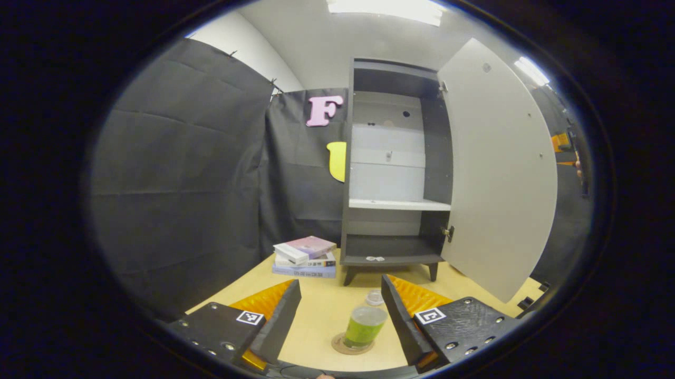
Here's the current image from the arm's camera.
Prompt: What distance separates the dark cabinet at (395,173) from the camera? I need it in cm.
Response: about 79.0cm

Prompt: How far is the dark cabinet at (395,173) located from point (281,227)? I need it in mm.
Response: about 869mm

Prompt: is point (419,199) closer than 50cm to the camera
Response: no

